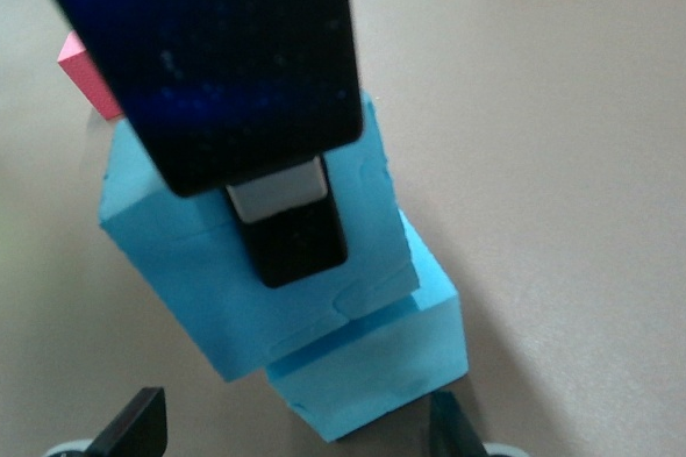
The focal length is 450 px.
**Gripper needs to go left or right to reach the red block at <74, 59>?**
left

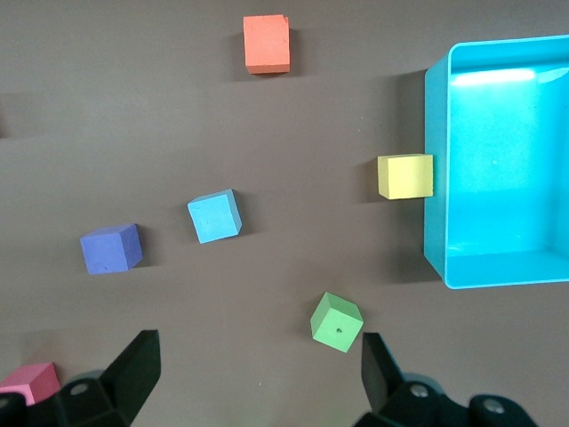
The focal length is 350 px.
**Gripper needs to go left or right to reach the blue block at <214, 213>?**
left

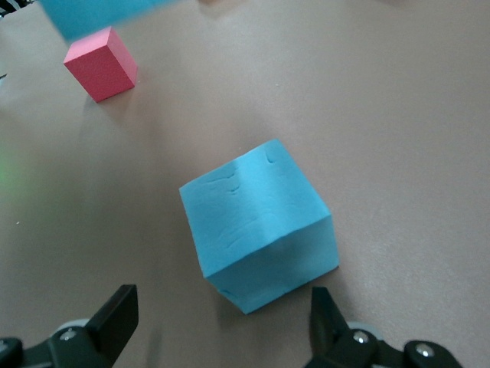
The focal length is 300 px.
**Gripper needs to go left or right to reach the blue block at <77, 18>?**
left

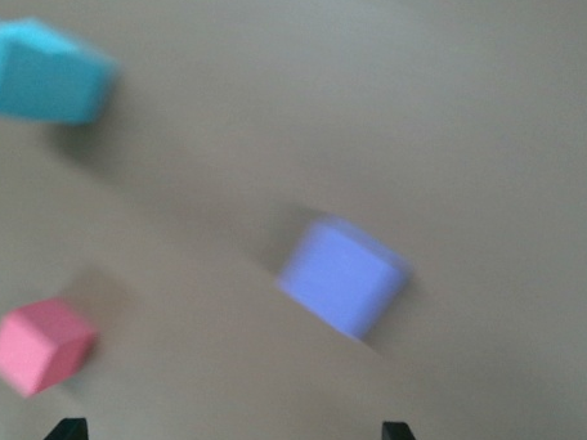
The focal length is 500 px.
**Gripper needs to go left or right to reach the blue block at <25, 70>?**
left

